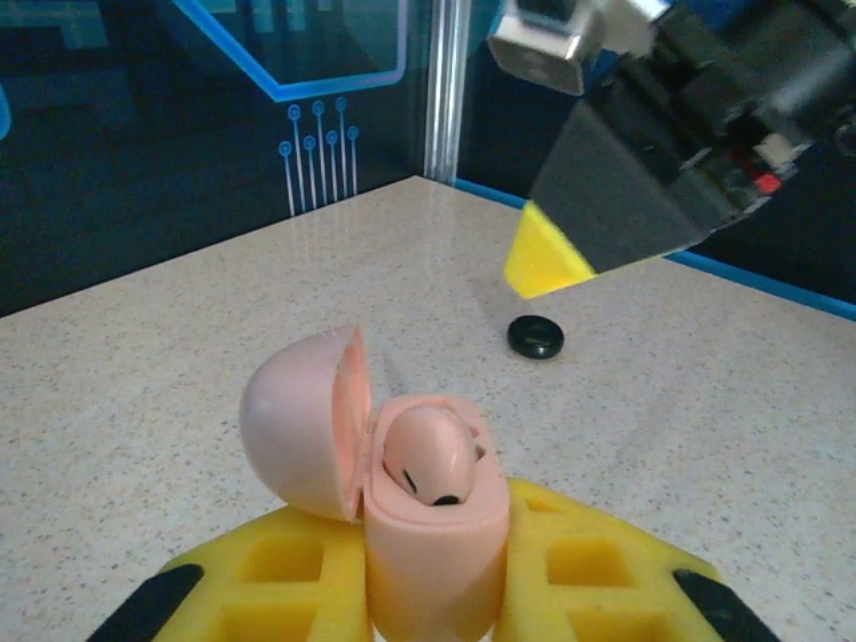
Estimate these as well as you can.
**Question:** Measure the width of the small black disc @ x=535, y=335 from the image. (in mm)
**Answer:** A gripper closing on the small black disc @ x=535, y=335 needs an opening of about 47 millimetres.

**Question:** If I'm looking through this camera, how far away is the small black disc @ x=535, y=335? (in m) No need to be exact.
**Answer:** The small black disc @ x=535, y=335 sits 0.44 metres from the camera.

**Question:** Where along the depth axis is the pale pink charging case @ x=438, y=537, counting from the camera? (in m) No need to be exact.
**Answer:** The pale pink charging case @ x=438, y=537 has a depth from the camera of 0.06 metres.

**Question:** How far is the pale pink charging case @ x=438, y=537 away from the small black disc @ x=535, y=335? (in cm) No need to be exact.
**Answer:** The distance from the pale pink charging case @ x=438, y=537 to the small black disc @ x=535, y=335 is 39 centimetres.

